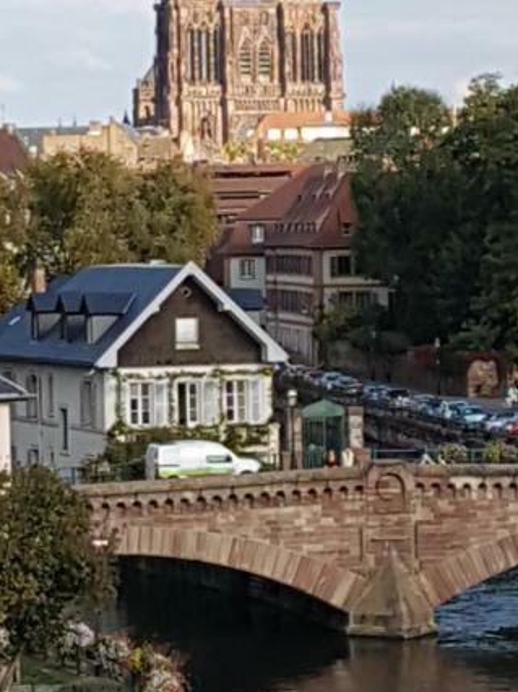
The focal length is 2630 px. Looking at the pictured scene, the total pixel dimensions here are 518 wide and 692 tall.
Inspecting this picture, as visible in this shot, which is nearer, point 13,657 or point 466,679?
point 13,657

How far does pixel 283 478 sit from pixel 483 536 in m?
6.56

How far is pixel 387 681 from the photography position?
236ft

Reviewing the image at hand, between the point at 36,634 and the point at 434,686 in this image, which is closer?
the point at 36,634

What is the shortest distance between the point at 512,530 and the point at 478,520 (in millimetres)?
1087

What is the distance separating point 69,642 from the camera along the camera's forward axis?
5696 cm

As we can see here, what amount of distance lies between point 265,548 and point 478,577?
264 inches

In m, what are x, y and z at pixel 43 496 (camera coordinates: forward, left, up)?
(52.27, 4.28, -2.98)

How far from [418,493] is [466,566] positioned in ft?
8.74

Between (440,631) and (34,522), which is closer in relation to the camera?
(34,522)

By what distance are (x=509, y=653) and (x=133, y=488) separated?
1221cm

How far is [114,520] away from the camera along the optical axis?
72742 mm

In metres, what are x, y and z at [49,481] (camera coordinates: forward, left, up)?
(53.21, 4.23, -2.74)

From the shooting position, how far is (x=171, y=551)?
74291 millimetres

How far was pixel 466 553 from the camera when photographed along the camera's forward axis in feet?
257

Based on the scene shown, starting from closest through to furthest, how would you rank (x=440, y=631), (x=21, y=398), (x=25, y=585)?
(x=25, y=585), (x=21, y=398), (x=440, y=631)

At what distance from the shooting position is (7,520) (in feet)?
168

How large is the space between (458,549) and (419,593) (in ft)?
5.71

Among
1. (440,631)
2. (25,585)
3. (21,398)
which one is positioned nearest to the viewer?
(25,585)

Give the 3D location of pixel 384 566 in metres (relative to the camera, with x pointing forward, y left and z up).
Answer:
(78.10, -3.71, -6.53)

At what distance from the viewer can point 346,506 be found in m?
77.4

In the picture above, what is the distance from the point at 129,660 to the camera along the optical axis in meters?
52.0

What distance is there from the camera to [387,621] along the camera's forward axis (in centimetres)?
7773
